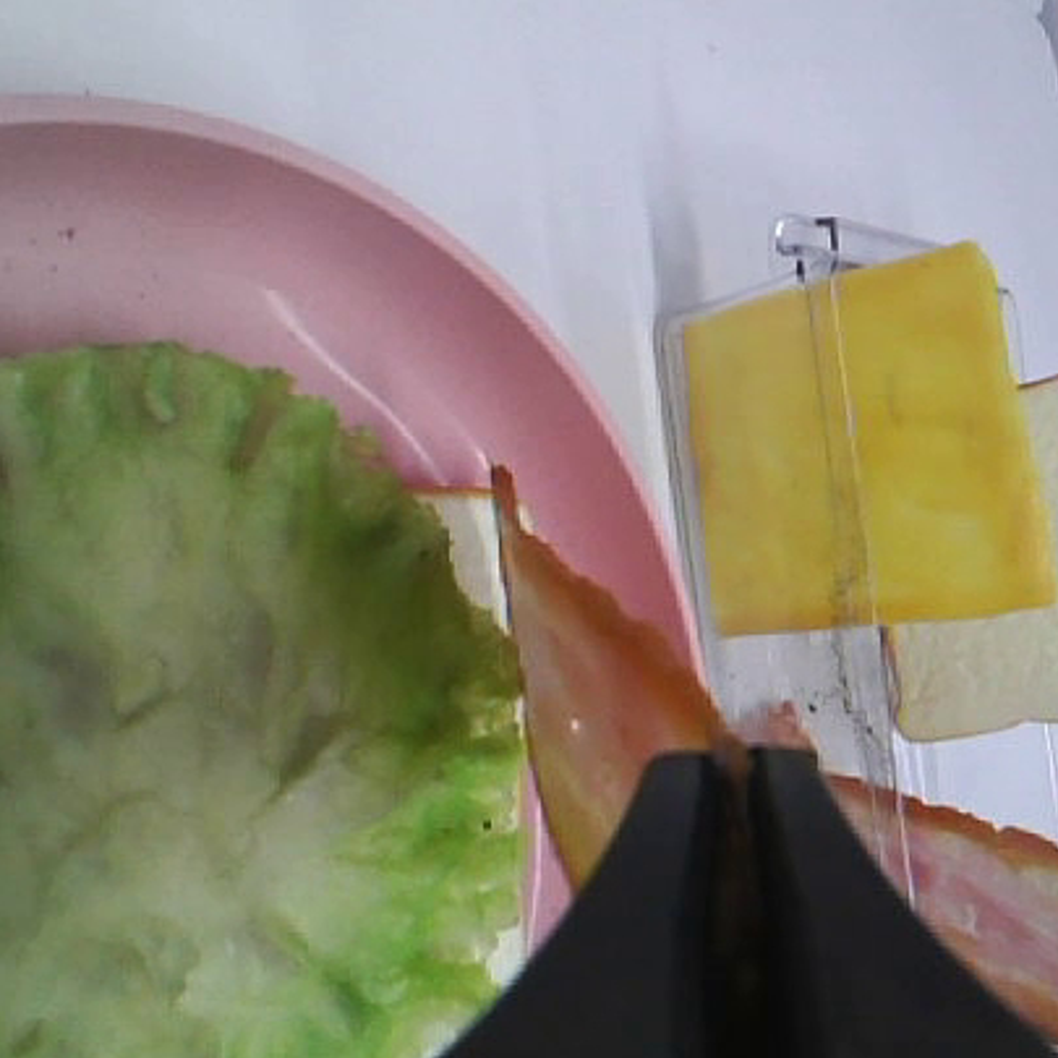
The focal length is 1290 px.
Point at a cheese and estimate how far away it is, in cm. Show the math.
Pixel: (868, 489)
Edge pixels: (827, 282), (890, 621)
Size in pixels = sqrt((890 - 827)^2 + (621 - 282)^2) = 345 px
True size ≈ 7.7 cm
Depth = focal length * true size / size in pixels = 1290 * 7.7 / 345 = 28.8 cm
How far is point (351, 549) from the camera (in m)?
0.189
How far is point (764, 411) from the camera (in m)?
0.303
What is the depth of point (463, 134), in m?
0.266
